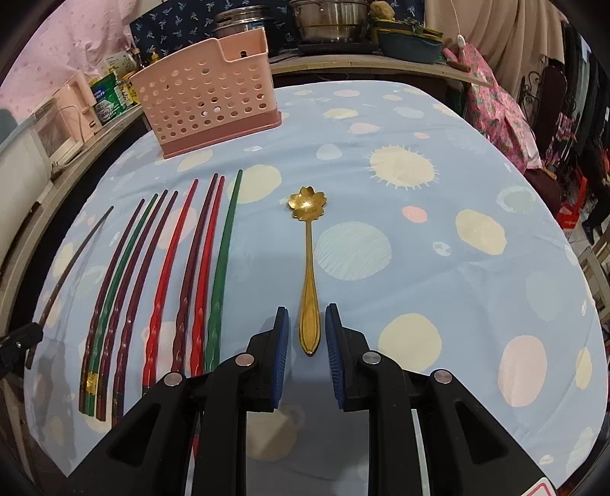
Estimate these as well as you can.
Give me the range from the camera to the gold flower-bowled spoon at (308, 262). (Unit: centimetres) 14.9
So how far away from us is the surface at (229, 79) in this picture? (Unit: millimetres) 216
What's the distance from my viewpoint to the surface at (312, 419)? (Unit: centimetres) 9.7
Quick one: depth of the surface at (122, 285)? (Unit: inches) 6.3
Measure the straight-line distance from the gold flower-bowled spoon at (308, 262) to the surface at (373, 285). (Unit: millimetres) 43
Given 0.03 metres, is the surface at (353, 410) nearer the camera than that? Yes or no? No.
